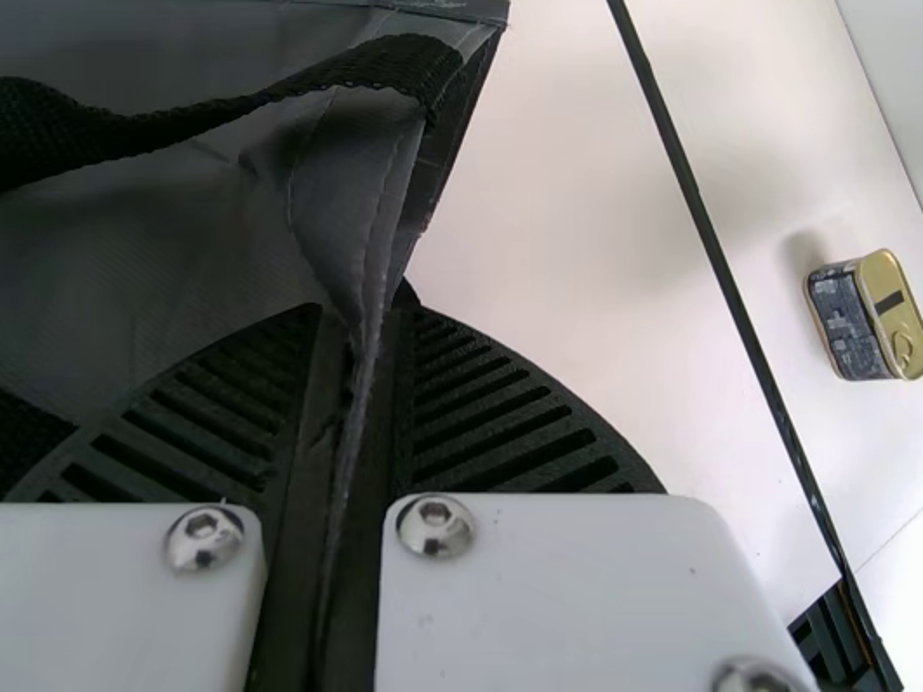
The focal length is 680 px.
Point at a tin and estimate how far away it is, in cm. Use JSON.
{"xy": [861, 299], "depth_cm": 50.7}
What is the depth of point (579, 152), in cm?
46.3
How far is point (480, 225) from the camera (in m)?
0.416
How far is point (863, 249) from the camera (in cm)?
58.6
